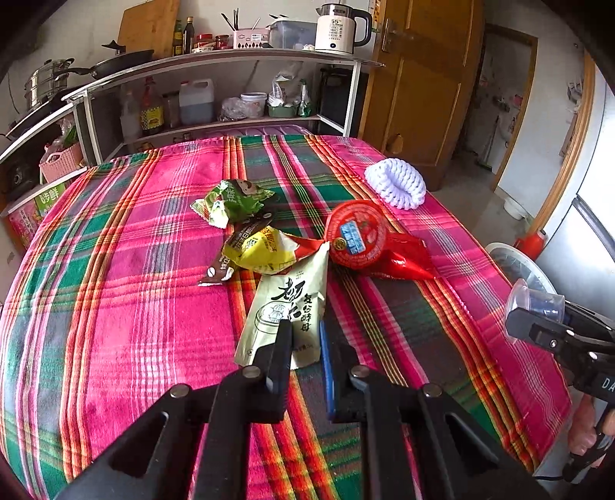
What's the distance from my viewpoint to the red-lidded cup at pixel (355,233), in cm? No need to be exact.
Roughly 15 centimeters.
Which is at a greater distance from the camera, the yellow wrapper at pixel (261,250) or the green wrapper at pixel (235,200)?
Probably the green wrapper.
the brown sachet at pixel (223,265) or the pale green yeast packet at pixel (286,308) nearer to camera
Looks like the pale green yeast packet.
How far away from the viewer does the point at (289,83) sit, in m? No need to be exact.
About 0.84 meters.
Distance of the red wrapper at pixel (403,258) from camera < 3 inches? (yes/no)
no
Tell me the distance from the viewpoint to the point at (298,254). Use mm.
About 144 millimeters.
